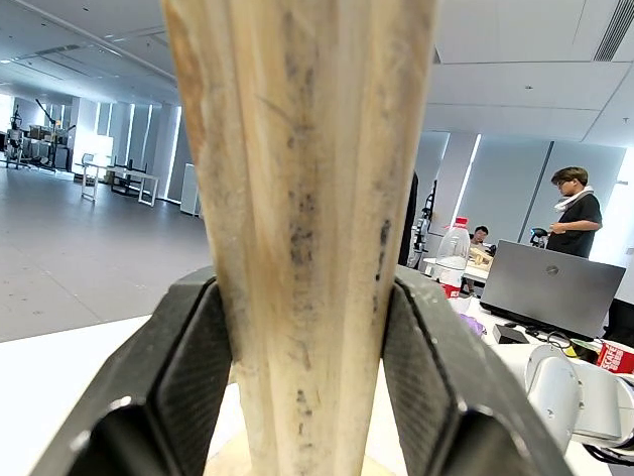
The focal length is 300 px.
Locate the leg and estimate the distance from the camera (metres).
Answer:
[299,248], 0.064 metres

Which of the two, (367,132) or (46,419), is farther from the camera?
(46,419)

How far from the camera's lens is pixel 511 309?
1040 millimetres

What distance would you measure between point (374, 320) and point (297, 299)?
0.020 m

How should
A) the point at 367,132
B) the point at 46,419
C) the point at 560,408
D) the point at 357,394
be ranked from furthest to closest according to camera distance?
the point at 46,419 > the point at 560,408 > the point at 357,394 > the point at 367,132

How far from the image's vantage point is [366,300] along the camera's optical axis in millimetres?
70

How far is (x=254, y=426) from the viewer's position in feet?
0.296

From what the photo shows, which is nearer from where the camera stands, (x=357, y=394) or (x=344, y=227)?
(x=344, y=227)

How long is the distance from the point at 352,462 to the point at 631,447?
27.0 cm

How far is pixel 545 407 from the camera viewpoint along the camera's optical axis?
20.5cm

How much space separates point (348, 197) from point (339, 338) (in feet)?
0.115

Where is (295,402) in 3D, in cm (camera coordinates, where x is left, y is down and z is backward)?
(0.6, 4.6, -8.2)

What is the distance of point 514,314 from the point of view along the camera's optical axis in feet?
3.389

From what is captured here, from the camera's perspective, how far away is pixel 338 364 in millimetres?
77

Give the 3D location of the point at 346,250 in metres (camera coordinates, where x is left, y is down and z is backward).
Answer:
(-0.006, 0.003, -0.065)

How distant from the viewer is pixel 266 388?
0.082 meters

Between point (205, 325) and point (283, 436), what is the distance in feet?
0.155

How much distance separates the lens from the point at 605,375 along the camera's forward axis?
0.233m
